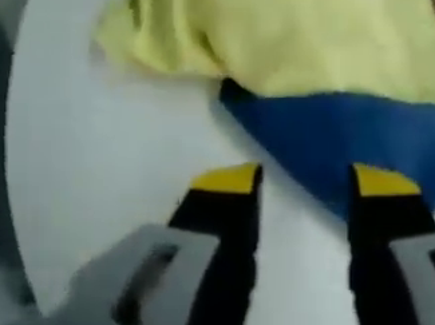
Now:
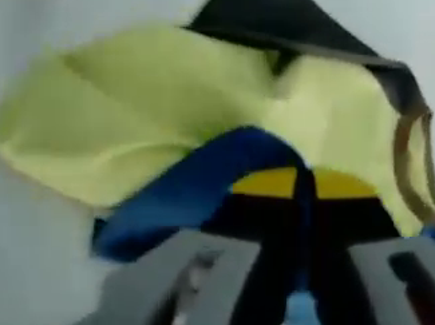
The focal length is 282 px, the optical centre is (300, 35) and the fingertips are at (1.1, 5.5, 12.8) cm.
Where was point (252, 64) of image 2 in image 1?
out of view
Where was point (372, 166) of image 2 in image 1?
[426, 27]
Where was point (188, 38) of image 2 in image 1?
out of view
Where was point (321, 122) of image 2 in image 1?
out of view
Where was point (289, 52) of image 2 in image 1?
out of view
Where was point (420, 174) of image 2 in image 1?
out of view
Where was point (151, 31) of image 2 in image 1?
out of view
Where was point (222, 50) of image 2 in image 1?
out of view
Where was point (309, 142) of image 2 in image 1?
[374, 5]
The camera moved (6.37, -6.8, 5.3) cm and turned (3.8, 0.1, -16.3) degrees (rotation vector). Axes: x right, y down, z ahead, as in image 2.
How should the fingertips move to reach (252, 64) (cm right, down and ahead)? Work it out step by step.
Match in image 1: out of view, so can't triangulate
Estimated depth ~ 18.3 cm
Right of the camera = (x - centre x) * depth / focal length = (252 - 300) * 18.3 / 282 = -3.1 cm
Down from the camera = (y - centre y) * depth / focal length = (64 - 35) * 18.3 / 282 = 1.9 cm
Offset = (right, down, depth) - fingertips = (-3.1, 1.9, 18.3) - (1.1, 5.5, 12.8) = (-4.2, -3.6, 5.5) cm
Is that point where the fingertips would close? no
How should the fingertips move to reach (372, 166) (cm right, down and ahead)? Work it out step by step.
Match in image 1: (426, 27)
Lens distortion: too large to triangulate
Estimated depth ~ 21.5 cm
Right of the camera ~ 6.1 cm
Down from the camera ~ 11.1 cm
Offset = (right, down, depth) - fingertips = (6.1, 11.1, 21.5) - (1.1, 5.5, 12.8) = (5.0, 5.6, 8.7) cm
Is that point where the fingertips would close? no
